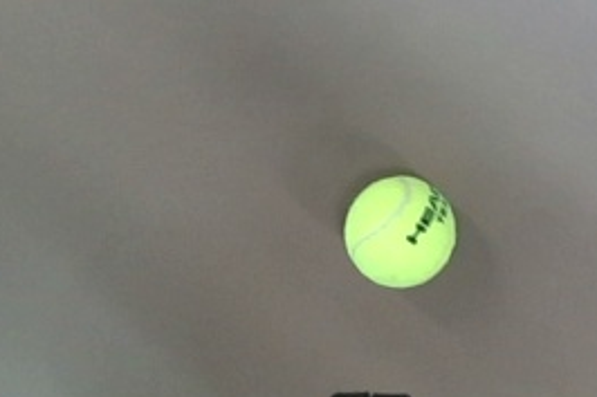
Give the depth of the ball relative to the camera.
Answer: 51.9 centimetres, roughly.
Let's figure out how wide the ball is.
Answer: Approximately 6.8 centimetres.
